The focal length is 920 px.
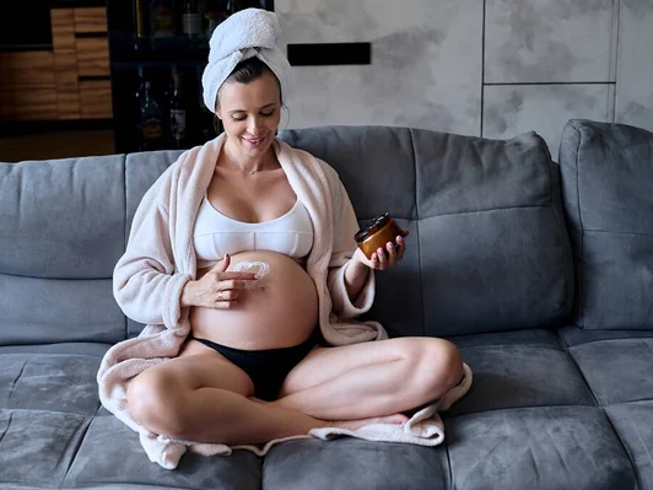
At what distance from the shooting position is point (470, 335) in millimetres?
2297

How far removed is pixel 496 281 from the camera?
2.26 meters

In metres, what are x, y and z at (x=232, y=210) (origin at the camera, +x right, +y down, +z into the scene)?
(-0.21, -0.08, 2.08)

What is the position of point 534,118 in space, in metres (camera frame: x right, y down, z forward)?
(0.79, -0.48, 3.45)

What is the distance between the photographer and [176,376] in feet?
5.82

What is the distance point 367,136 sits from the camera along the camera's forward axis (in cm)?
235

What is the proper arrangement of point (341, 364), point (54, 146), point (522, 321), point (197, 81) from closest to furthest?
1. point (341, 364)
2. point (522, 321)
3. point (197, 81)
4. point (54, 146)

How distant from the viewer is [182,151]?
7.56 feet

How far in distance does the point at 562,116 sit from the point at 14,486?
2490mm

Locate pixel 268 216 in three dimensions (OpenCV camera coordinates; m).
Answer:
(-0.13, -0.06, 2.09)

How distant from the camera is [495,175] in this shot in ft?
7.66

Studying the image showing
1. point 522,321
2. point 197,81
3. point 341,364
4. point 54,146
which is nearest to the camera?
point 341,364

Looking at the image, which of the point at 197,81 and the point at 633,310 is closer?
the point at 633,310

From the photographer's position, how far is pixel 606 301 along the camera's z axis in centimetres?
229

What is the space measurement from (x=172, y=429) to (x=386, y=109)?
6.56ft

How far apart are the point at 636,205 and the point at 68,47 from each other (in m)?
4.54

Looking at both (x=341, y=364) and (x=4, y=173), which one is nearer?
(x=341, y=364)

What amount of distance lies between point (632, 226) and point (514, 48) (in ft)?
4.24

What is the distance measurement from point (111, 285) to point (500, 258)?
960mm

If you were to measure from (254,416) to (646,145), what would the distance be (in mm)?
1270

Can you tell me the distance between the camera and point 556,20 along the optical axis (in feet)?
11.0

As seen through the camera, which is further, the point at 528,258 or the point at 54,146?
the point at 54,146

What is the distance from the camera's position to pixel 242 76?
2.02 meters
